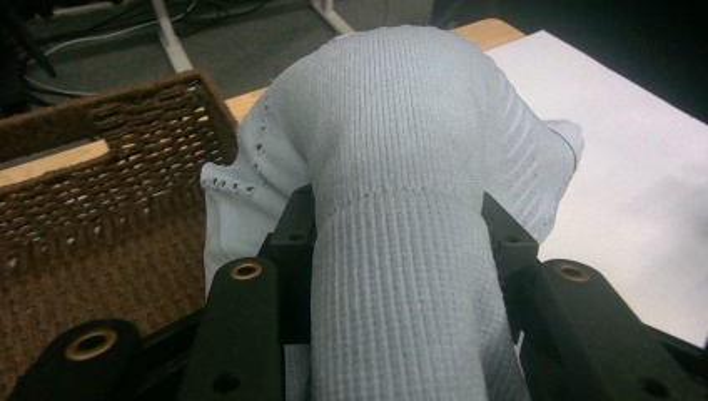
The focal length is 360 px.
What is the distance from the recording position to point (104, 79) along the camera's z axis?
144.2 cm

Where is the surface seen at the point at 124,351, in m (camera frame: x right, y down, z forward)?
(-0.036, 0.023, 0.056)

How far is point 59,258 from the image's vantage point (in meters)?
0.303

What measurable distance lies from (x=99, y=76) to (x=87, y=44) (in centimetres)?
25.2

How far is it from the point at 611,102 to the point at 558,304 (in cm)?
56.0

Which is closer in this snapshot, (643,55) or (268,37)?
(643,55)

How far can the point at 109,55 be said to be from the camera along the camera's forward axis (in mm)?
1535

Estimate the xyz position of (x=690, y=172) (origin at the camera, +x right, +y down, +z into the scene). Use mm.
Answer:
(395, -34, 422)

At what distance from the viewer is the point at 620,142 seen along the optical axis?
44.7 centimetres

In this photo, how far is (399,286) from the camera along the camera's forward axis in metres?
0.058

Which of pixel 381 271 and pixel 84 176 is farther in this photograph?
pixel 84 176

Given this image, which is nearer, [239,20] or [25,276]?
[25,276]

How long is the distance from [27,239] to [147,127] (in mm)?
141

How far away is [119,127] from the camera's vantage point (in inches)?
10.96

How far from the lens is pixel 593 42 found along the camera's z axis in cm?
94.2

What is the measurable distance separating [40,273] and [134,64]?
1.527 meters

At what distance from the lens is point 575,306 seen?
62mm
